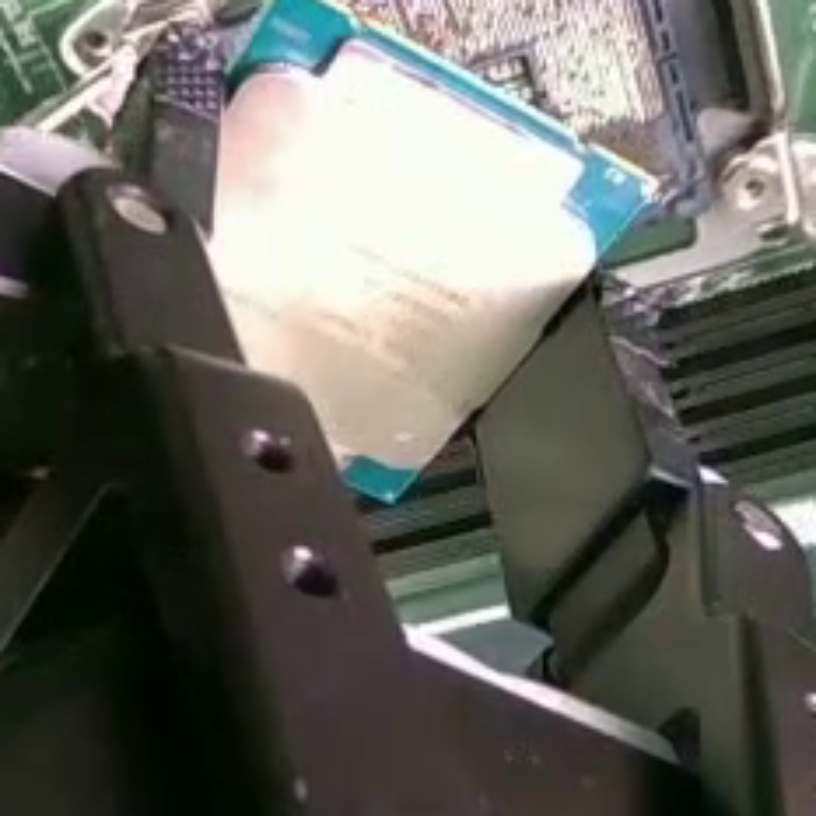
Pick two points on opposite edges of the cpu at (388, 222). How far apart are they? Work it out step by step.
Actual size ≈ 4.6 cm
Endpoints: (228, 65), (524, 354)
Apparent size = √((524 − 228)² + (354 − 65)²) = 414 px
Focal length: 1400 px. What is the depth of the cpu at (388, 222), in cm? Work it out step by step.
Distance = focal length × actual size ÷ apparent size = 1400 × 4.6 ÷ 414 = 15.6 cm
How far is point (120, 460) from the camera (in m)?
0.087
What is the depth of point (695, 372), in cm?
22.5
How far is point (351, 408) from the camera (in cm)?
15.9
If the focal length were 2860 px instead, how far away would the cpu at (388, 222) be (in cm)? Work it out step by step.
Distance = focal length × actual size ÷ apparent size = 2860 × 4.6 ÷ 414 = 31.8 cm
